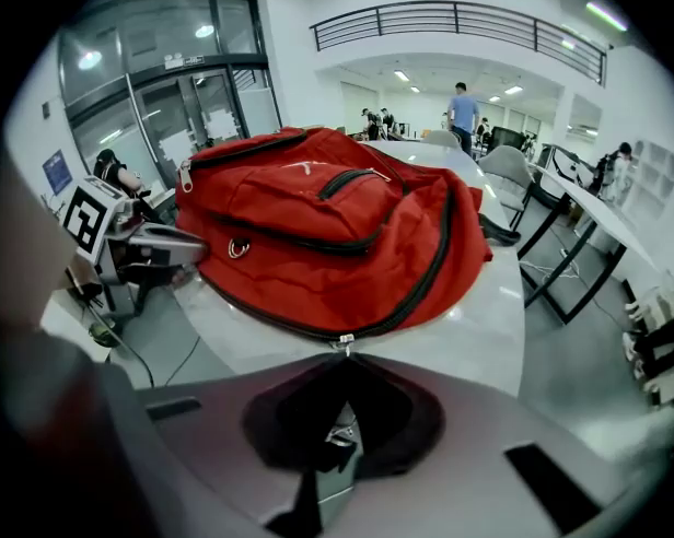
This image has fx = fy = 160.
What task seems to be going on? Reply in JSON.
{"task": "working the zipper of a bag with grippers"}
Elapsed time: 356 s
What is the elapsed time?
356 s
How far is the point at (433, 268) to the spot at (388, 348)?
Straight line: 7.4 cm.
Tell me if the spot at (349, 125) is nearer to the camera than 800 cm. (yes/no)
Yes
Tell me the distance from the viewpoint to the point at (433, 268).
12.5 cm.
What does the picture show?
A gripper is at the zipper of a red bag on a white table, with another gripper at the left and people in a large bright room behind.
